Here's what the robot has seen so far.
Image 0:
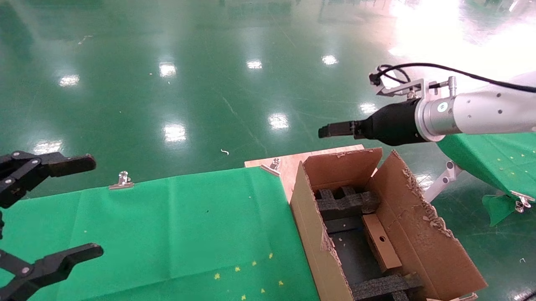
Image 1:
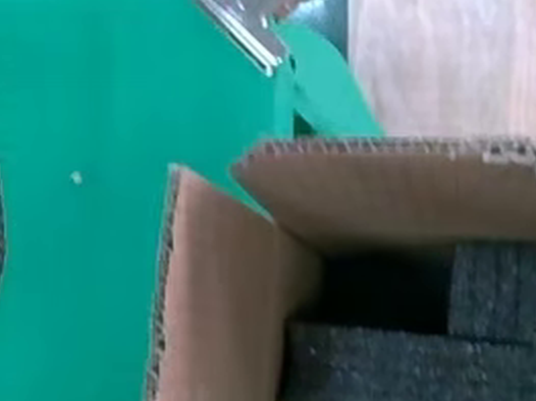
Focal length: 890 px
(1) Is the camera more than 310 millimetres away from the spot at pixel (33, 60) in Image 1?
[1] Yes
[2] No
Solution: 1
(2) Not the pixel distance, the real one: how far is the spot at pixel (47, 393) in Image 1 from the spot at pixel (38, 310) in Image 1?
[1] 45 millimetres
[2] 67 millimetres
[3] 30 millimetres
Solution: 1
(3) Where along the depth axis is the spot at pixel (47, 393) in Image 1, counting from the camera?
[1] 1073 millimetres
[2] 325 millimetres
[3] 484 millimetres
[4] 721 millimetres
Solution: 3
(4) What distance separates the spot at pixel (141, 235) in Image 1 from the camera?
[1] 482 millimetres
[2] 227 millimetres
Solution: 1
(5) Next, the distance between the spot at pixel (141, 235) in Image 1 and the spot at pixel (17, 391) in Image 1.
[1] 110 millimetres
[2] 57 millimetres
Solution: 1
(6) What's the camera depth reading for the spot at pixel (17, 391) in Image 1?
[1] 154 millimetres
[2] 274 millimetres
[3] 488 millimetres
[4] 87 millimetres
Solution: 3
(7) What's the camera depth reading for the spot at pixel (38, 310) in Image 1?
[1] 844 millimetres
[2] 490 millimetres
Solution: 2
